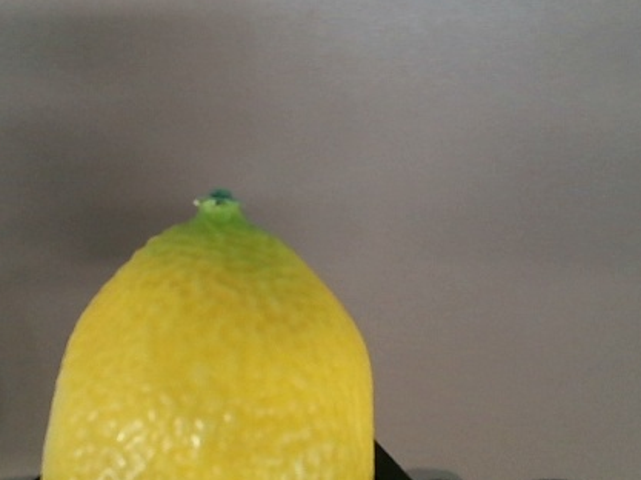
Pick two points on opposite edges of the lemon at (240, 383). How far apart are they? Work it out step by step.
Actual span ≈ 5.4 cm
Edges: (57, 383), (371, 383)
Span in pixels = 371 - 57 = 314 px
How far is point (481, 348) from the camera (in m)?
0.358
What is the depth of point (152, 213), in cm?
32.7
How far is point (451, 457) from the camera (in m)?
0.383
